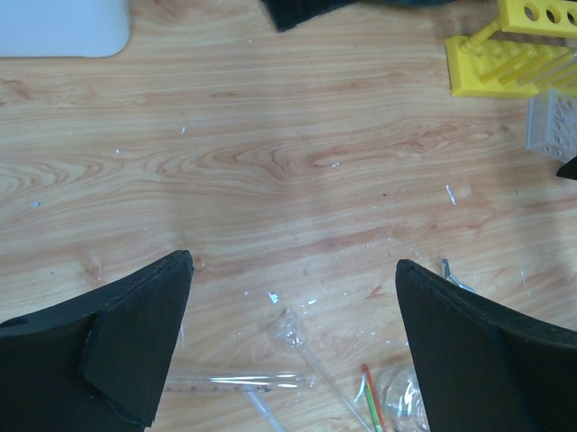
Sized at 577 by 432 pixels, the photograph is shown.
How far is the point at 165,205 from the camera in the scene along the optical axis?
339 mm

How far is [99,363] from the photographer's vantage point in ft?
0.263

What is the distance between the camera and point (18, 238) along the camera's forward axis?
0.302 m

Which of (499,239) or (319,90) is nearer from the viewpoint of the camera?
(319,90)

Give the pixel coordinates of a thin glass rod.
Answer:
(297, 338)

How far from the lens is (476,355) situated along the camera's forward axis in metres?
0.082

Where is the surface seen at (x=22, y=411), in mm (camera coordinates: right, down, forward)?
(-48, 34, 62)

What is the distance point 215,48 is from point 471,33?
34.7 cm

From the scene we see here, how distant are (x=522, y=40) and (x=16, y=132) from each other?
0.631 metres

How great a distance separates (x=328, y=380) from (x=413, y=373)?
0.103 m

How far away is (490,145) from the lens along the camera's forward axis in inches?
18.22

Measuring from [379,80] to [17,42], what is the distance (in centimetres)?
36.3

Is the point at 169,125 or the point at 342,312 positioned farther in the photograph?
the point at 342,312

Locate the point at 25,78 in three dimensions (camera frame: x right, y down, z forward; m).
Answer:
(-0.244, -0.128, 0.316)

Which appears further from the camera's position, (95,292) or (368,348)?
(368,348)

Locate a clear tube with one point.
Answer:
[234, 383]

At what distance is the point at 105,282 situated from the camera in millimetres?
318

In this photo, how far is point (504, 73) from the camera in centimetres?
45.9

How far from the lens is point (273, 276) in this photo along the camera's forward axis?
36.2 cm
